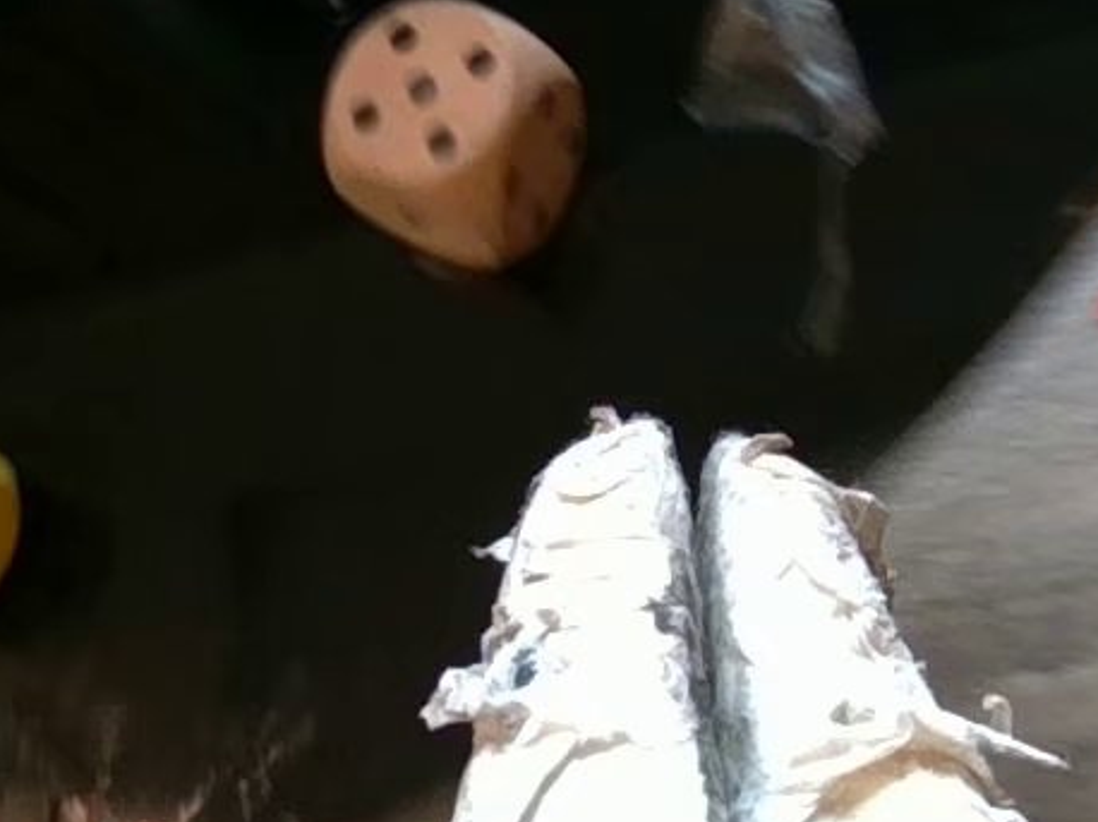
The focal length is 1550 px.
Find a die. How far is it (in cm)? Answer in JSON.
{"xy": [459, 133], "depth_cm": 38.5}
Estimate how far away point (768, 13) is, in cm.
40.5
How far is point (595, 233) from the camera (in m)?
0.420
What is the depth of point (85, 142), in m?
0.473
